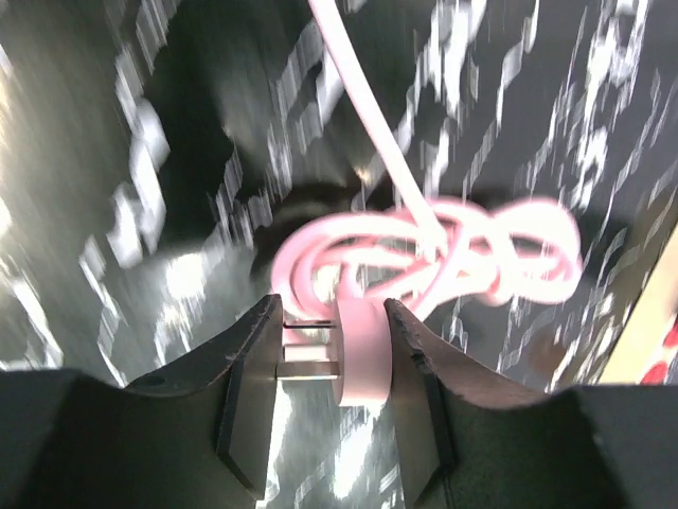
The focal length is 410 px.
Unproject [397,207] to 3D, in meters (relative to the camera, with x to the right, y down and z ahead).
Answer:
(0.028, -0.025, 0.201)

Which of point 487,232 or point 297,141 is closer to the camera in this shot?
point 297,141

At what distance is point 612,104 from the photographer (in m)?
0.240

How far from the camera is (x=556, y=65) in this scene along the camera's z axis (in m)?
0.208

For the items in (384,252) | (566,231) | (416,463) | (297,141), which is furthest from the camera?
(566,231)

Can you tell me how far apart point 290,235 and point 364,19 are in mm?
91

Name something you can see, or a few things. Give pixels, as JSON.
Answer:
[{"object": "pink plug", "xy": [366, 344]}]

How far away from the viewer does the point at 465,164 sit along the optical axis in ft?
0.683

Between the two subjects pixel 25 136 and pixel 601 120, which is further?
pixel 601 120

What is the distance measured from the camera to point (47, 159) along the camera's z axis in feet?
0.429

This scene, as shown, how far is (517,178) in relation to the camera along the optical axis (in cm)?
22.9

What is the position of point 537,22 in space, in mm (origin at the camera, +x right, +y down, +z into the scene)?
(93, -111, 193)

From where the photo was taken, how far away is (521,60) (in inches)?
7.76

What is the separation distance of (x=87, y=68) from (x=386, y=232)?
12.4 cm

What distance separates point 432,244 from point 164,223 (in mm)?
116

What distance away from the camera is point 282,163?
16.6 cm

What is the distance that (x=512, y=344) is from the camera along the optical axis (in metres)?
0.298

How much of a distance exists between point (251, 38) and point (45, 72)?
6.4 cm
